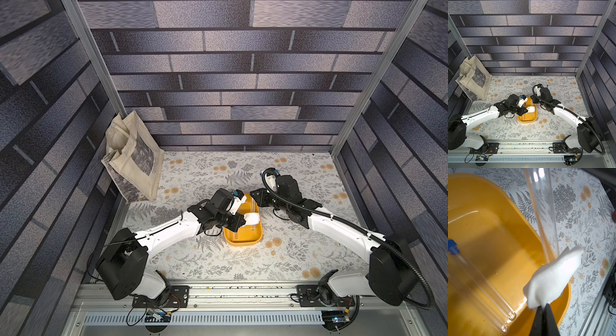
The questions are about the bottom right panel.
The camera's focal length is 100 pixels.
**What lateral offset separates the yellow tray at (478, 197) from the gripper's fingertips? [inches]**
Should be 4.1 inches to the left.

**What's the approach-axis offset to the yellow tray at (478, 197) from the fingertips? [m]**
0.114 metres along the approach axis.

